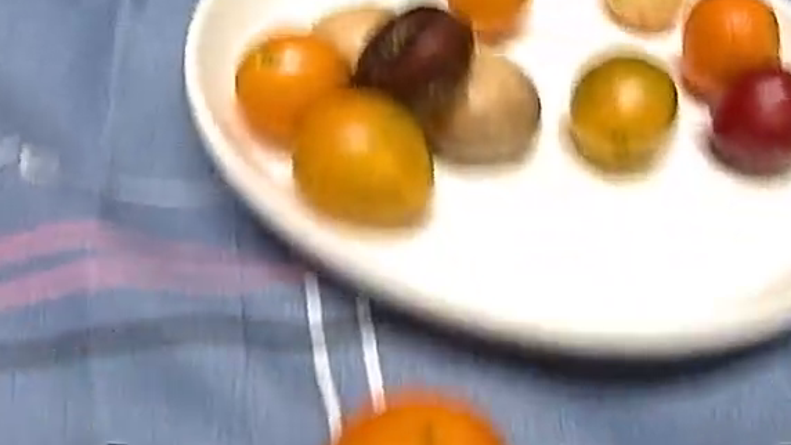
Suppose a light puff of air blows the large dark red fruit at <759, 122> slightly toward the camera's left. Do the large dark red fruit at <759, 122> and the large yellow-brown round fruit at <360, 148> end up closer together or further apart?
closer together
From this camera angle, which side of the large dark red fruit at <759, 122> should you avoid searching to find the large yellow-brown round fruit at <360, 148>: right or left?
right
